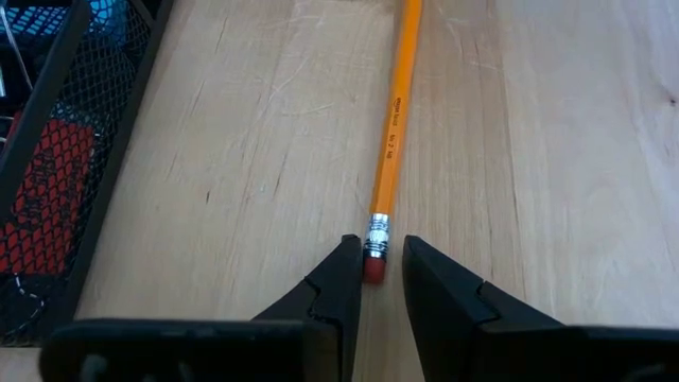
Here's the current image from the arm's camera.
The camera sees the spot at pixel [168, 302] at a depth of 3.7 inches.
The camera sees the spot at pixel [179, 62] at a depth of 5.0 inches.
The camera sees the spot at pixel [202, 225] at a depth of 4.0 inches.
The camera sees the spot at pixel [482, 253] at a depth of 3.9 inches.
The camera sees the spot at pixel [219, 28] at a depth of 5.2 inches.
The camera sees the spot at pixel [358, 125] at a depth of 4.6 inches.
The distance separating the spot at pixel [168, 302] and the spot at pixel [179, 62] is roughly 3.4 inches.
